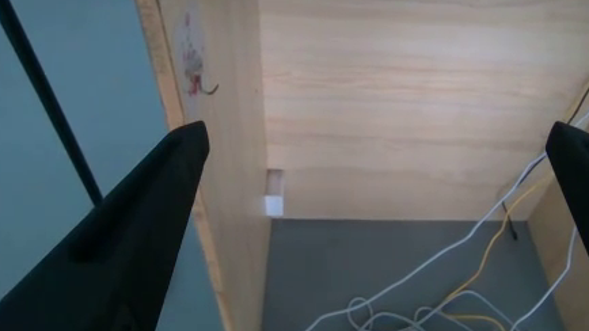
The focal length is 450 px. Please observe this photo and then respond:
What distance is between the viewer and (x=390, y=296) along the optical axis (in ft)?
3.555

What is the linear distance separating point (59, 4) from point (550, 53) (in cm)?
167.1

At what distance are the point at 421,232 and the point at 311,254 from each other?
296 millimetres

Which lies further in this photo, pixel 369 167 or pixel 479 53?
pixel 369 167

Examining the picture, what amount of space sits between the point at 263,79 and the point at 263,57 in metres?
0.049

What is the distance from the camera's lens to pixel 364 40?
2.664ft

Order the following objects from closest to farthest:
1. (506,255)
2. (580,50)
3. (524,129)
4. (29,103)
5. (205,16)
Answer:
(205,16) < (580,50) < (524,129) < (506,255) < (29,103)

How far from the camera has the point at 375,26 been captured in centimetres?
78.9

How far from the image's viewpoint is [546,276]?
1.105m

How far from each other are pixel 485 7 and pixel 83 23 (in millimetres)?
1437

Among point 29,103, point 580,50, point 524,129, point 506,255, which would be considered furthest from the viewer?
point 29,103

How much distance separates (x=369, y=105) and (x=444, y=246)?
0.472m

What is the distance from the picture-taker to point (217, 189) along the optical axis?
0.476 m

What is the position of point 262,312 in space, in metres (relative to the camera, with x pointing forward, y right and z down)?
(1.060, -0.068, 0.333)

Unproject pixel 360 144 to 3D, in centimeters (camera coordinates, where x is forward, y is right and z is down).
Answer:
(100.6, 14.7, -4.5)

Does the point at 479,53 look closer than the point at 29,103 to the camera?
Yes

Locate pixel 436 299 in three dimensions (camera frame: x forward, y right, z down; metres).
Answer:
(1.076, 0.341, 0.322)

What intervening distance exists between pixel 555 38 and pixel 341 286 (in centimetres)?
71.2

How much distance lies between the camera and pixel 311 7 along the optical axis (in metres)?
0.769

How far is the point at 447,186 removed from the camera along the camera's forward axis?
43.74 inches

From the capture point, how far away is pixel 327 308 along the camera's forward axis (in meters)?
1.069

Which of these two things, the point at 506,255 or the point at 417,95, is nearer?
the point at 417,95

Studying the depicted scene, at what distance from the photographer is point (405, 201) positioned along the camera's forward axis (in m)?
1.160
